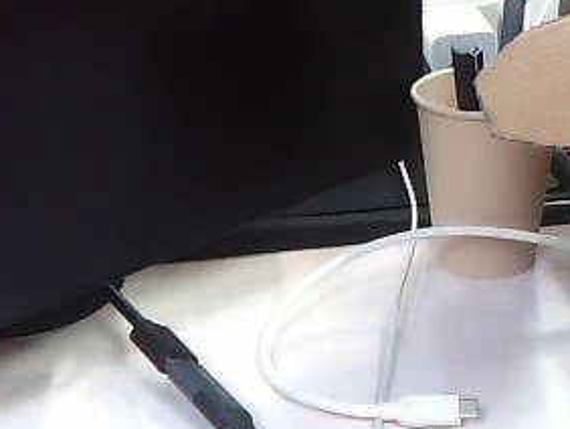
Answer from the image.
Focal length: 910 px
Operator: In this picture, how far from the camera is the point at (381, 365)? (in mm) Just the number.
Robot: 405
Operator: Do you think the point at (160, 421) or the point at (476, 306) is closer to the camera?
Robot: point at (160, 421)
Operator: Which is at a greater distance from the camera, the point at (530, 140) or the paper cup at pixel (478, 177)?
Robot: paper cup at pixel (478, 177)
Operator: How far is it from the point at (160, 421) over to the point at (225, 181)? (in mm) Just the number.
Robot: 112
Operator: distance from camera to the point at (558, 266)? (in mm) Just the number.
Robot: 473
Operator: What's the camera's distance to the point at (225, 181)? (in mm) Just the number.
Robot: 423
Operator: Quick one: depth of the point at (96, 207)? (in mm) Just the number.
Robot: 387
